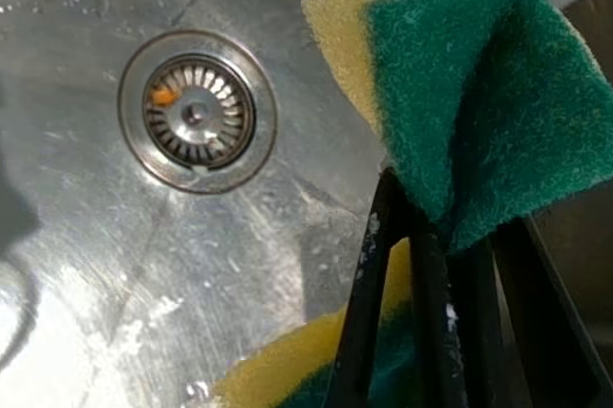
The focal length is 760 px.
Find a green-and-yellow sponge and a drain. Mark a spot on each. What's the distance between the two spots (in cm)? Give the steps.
Green-and-yellow sponge: at (461, 62), depth ≈ 11.4 cm
Drain: at (195, 105), depth ≈ 54.8 cm
Offset in the image plane ≈ 15.4 cm
Depth offset = 54.8 - 11.4 = 43.4 cm
Straight-line distance = √(offset in the image plane² + depth offset²) = √(15.4² + 43.4²) = 46.1 cm
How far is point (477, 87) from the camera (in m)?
0.114
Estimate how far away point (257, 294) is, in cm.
55.3
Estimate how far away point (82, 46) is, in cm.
50.8
